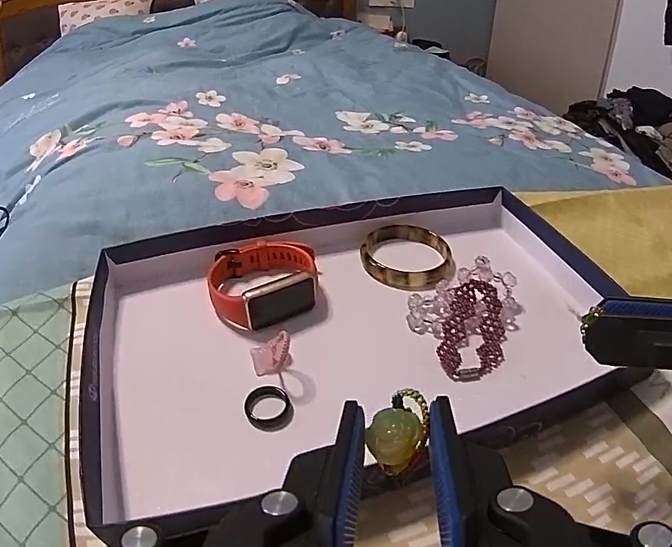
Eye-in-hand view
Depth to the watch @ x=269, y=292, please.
9.7 inches
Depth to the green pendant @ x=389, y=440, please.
4.7 inches
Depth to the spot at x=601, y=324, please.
5.4 inches
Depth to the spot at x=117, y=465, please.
7.2 inches
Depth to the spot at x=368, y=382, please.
9.0 inches
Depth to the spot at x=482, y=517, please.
2.9 inches
